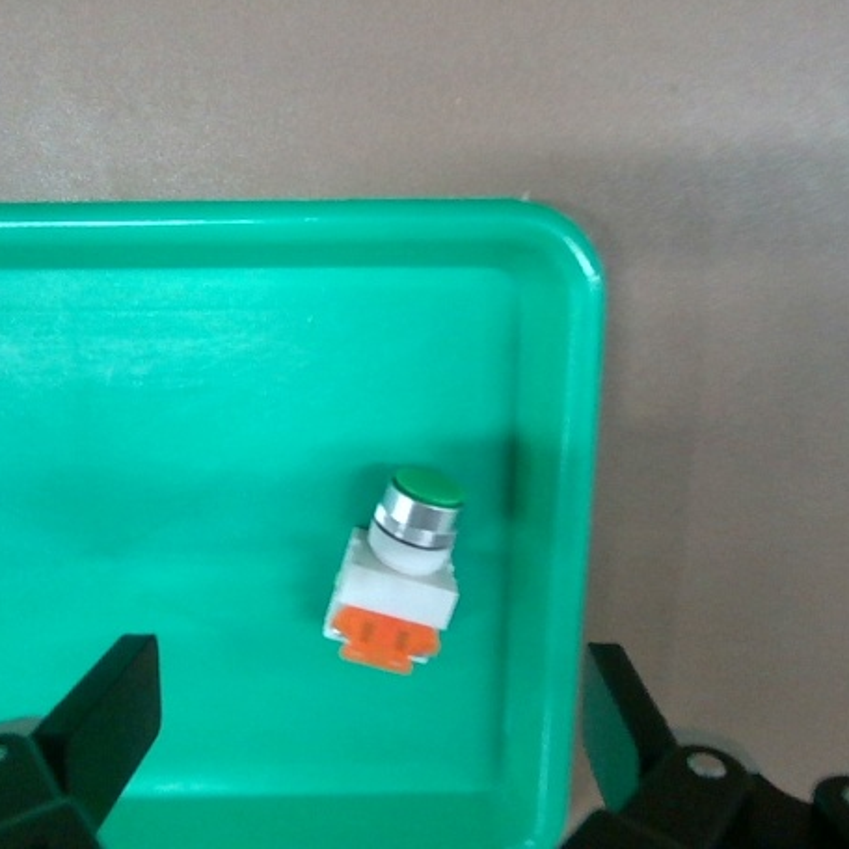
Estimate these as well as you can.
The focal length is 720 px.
is the green tray at (107, 419) on the right or left of the robot hand in this shot?
A) right
B) left

B)

Select left or right: where is the gripper relative to the green button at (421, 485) in the picture?
A) right
B) left

B)

Does the gripper overshoot the green tray at (107, 419) with its fingertips when it advances 4.1 cm in its pointing direction?
A) Yes
B) No

B)

